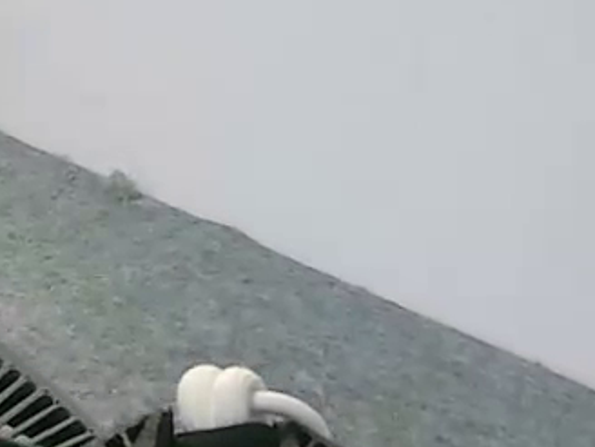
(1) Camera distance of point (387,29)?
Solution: 47.7 cm.
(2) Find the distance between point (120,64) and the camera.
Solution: 57.6 cm.
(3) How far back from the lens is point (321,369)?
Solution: 43.6 cm.
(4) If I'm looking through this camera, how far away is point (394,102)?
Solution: 48.7 cm.
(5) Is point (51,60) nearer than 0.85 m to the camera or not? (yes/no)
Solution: Yes.
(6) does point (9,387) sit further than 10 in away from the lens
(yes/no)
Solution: No.
